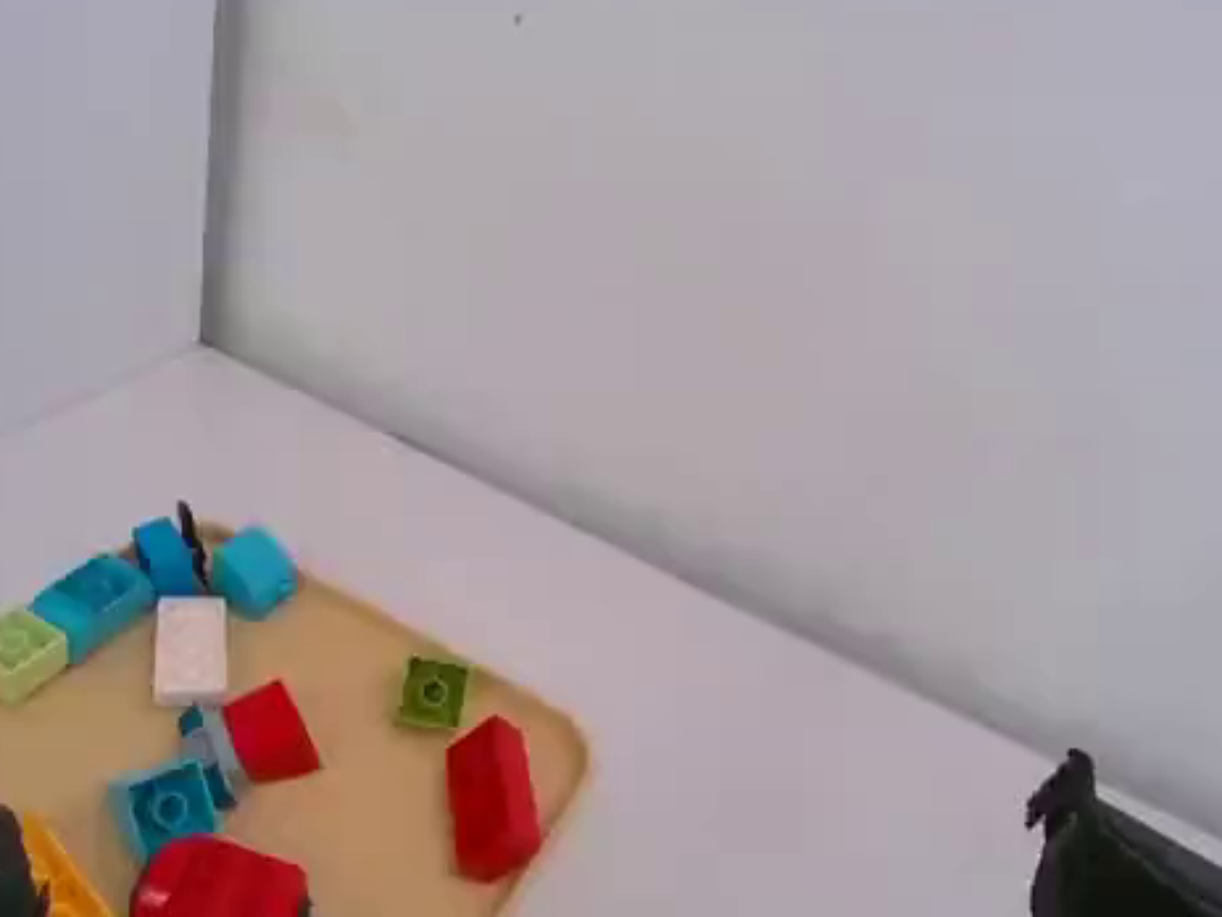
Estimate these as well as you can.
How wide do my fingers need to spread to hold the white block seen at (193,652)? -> 0.03 m.
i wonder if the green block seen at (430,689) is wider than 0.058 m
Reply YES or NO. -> NO.
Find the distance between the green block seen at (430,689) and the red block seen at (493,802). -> 0.08 m.
